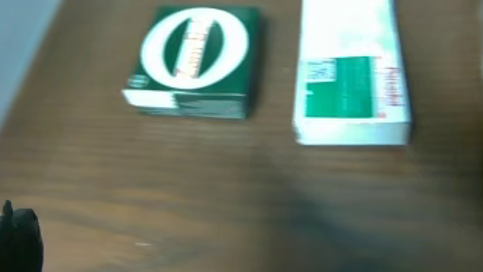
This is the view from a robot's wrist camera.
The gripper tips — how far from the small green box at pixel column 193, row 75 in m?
0.15 m.

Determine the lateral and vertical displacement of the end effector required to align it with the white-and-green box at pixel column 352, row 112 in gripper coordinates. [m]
0.04 m right and 0.03 m down.

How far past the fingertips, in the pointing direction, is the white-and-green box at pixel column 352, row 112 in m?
0.12 m.

